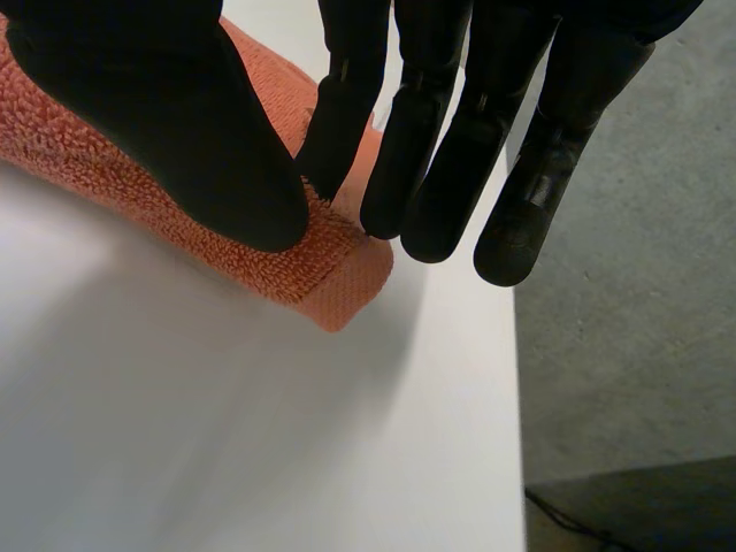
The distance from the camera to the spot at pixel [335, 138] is 15.7 cm.
